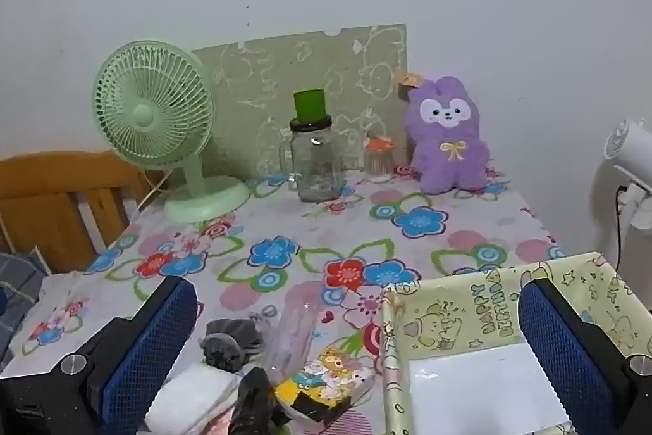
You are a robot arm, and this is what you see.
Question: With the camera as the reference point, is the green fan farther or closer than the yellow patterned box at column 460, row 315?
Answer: farther

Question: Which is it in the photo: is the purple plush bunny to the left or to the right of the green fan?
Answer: right

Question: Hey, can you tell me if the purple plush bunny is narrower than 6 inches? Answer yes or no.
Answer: yes

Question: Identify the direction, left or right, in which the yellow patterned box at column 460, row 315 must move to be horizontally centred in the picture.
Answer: left

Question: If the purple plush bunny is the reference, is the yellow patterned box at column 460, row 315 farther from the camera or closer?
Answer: closer

